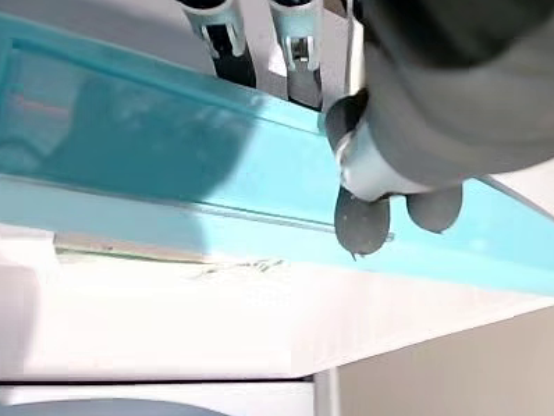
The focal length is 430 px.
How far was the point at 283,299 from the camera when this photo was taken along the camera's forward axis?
0.50 m

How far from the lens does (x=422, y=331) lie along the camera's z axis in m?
0.34

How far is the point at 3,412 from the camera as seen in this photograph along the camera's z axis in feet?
1.16

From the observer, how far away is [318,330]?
473 millimetres
